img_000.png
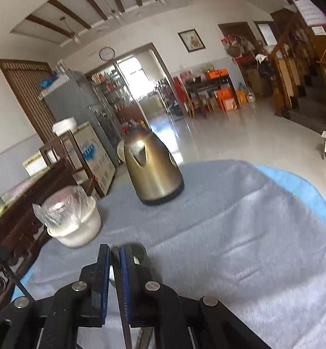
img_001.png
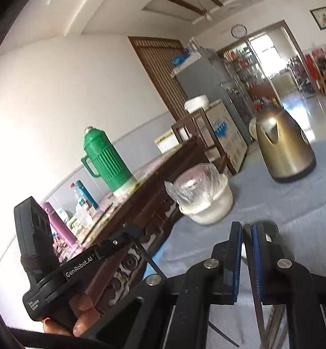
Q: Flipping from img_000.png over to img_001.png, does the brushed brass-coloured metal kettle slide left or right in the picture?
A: right
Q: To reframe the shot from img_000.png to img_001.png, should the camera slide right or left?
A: left
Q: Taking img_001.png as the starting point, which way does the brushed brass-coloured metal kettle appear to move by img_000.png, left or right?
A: left
